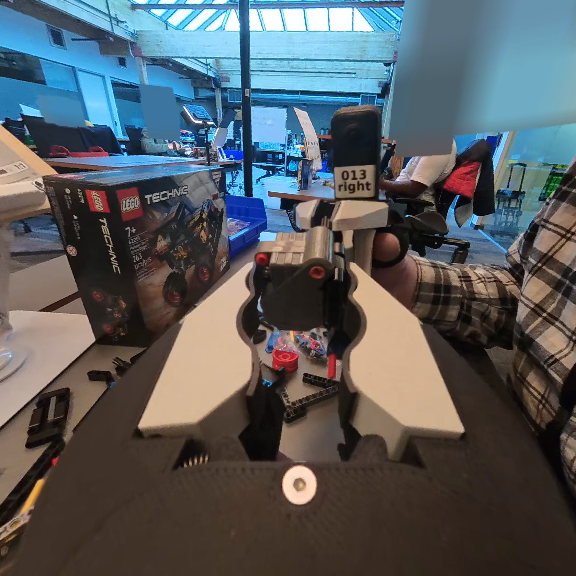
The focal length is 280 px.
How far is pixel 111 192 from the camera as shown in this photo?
0.27 m

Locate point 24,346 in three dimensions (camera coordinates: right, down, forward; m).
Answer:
(-0.305, 0.068, 0.339)

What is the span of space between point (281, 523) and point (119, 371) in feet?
1.05

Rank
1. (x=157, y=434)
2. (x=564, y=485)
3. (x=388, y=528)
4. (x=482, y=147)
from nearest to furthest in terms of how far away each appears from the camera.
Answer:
(x=388, y=528) < (x=157, y=434) < (x=564, y=485) < (x=482, y=147)

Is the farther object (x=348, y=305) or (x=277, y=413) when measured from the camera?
(x=277, y=413)

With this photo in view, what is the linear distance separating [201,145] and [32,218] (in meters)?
2.12

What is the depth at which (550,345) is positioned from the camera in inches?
9.21

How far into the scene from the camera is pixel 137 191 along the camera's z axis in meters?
0.30

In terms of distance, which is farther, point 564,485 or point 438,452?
point 564,485

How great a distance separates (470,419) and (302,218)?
0.12 meters

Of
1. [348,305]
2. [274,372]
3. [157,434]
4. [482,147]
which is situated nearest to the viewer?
[157,434]

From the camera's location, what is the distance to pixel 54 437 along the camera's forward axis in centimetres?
24.1

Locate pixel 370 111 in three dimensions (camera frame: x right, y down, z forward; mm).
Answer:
(71, -150, 235)

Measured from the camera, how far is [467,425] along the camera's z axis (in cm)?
6.0

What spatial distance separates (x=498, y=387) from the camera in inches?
10.94

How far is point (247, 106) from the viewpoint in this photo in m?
1.48

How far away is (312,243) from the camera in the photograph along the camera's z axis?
0.12 metres

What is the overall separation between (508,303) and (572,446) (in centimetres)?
17.3

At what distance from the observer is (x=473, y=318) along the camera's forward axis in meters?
0.32

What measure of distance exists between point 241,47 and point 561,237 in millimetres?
1627

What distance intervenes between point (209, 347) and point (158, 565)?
0.05 m

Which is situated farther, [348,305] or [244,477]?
[348,305]

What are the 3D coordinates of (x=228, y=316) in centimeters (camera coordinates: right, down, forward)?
(-2.0, 1.0, 9.7)
